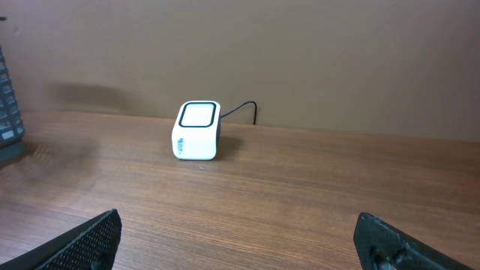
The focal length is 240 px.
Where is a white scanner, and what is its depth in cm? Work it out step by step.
Pixel: (196, 132)
Opposite edges: (172, 130), (219, 130)
Span in the image = 219 - 172 = 47 px
Actual span ≈ 9.3 cm
Distance = focal length * actual span / span in the image = 240 * 9.3 / 47 = 47.5 cm
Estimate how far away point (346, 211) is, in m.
0.357
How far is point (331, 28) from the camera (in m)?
0.512
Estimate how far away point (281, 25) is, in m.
0.534
